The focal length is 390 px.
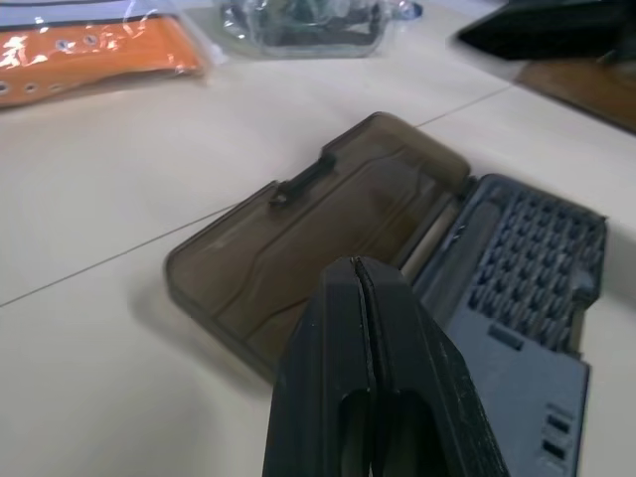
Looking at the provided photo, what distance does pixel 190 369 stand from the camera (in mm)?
156

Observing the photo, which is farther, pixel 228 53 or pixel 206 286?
pixel 228 53

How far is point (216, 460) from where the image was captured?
5.18 inches

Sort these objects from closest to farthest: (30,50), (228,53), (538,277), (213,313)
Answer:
(213,313) → (538,277) → (30,50) → (228,53)

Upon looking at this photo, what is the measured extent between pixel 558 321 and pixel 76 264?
0.225 meters

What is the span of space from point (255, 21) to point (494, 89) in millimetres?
271

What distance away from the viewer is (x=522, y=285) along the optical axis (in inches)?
7.18

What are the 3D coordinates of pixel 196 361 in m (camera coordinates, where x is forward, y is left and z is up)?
(0.159, 0.049, -0.049)

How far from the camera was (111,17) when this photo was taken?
298 mm

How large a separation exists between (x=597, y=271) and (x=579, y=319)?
0.124 feet

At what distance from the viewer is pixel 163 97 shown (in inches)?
12.71

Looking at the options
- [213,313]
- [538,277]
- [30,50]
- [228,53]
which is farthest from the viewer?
[228,53]

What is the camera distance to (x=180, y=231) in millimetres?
214

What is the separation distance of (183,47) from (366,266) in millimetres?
332

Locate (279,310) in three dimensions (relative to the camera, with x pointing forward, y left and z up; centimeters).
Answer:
(16.4, 1.6, -2.9)

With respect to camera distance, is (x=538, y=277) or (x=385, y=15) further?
(x=385, y=15)

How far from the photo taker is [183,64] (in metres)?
0.339

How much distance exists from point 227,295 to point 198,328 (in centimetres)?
2.2

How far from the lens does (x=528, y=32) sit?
0.168 m

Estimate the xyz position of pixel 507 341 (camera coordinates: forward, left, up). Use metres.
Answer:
(0.159, -0.078, -0.041)

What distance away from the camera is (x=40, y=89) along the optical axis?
27.6cm

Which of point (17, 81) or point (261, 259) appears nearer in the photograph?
point (261, 259)

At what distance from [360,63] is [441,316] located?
36.1 cm
